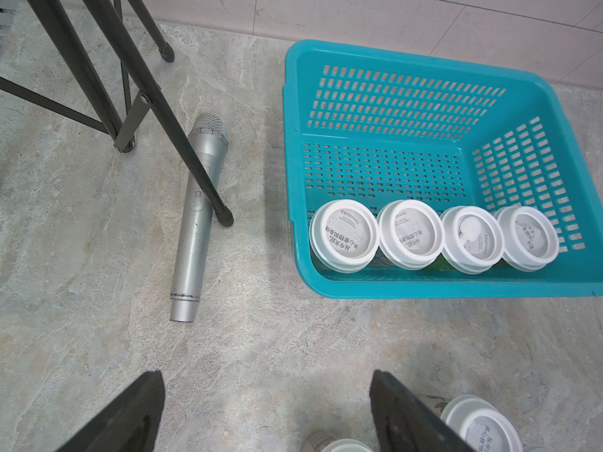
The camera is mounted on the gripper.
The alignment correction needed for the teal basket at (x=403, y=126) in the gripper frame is 0.194 m to the right and 0.054 m up.
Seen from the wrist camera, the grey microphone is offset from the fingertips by 0.070 m to the left.
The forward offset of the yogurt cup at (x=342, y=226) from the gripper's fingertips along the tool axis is 0.172 m.
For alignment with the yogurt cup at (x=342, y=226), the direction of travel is right.
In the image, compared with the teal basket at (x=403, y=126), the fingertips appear lower.
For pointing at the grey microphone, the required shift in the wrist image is up.
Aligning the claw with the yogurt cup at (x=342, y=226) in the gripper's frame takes 0.075 m to the right and 0.022 m down.
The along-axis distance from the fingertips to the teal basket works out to 0.332 m.
